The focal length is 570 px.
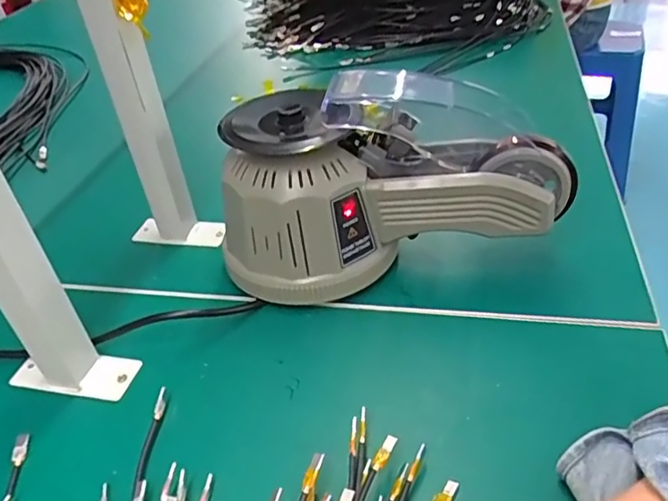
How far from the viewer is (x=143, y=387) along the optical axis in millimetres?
450

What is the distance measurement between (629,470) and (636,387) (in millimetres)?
72

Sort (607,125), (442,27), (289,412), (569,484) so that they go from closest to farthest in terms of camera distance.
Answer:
(569,484)
(289,412)
(442,27)
(607,125)

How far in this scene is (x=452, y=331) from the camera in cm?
46.9

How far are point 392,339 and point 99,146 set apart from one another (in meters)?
0.49

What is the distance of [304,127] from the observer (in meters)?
0.47

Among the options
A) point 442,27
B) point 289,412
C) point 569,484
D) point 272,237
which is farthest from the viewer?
point 442,27

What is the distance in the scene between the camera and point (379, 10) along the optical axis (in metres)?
1.00

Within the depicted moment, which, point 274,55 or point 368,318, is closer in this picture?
point 368,318

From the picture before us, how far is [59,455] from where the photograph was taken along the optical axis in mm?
413

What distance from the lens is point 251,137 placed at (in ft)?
1.50

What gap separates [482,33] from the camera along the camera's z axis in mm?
968

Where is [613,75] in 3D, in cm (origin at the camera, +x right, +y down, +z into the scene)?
(86.0, -53.8, 172.4)

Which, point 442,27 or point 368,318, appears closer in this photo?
point 368,318

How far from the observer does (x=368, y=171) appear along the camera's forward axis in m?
0.47

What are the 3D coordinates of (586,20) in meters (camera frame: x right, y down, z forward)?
(0.660, -0.601, 1.470)

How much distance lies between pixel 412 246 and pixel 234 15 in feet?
3.18

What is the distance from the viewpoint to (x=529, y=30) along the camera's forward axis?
98.4 cm

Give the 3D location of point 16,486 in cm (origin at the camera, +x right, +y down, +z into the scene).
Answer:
(-21.2, 15.8, 39.2)

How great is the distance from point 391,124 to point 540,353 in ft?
0.69

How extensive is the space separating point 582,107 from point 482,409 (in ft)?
2.25

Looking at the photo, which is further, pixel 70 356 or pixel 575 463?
pixel 70 356

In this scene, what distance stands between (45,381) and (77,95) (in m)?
0.58
